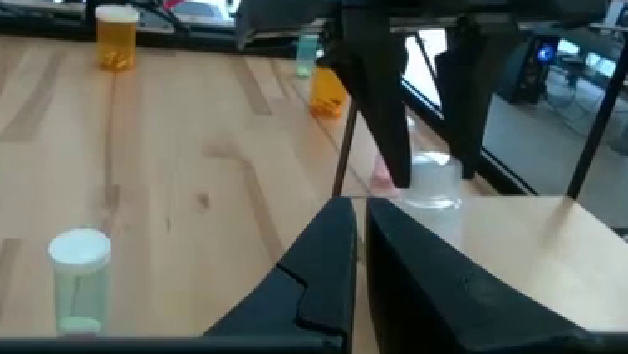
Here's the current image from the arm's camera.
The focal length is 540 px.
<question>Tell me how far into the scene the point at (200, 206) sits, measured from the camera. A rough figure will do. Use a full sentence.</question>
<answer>The distance between the camera and the point at (200, 206) comes out to 16in.</answer>
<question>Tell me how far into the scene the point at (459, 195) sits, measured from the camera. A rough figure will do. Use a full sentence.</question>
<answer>The distance between the camera and the point at (459, 195) comes out to 11in.</answer>
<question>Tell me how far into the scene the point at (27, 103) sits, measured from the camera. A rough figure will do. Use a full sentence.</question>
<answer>The distance between the camera and the point at (27, 103) comes out to 20in.</answer>
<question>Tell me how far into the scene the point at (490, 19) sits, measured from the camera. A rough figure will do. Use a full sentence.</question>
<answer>The distance between the camera and the point at (490, 19) comes out to 10in.</answer>
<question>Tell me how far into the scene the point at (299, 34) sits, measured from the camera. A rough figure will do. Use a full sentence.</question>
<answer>The distance between the camera and the point at (299, 34) comes out to 9in.</answer>
